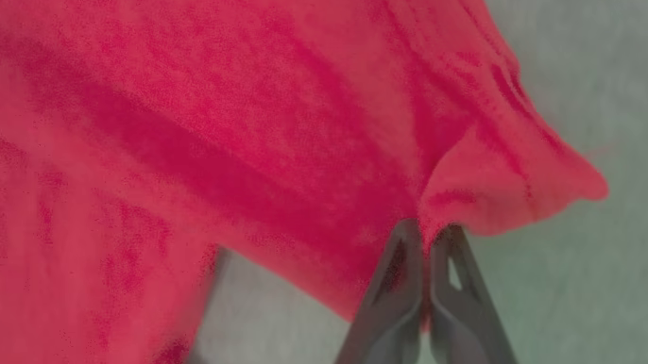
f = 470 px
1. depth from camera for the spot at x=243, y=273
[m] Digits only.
0.154
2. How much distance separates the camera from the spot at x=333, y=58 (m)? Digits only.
0.125
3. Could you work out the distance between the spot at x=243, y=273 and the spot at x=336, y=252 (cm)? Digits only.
3.8
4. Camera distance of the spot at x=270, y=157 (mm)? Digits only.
134
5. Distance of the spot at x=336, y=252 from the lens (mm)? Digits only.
129
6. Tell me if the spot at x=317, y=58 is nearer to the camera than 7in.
Yes
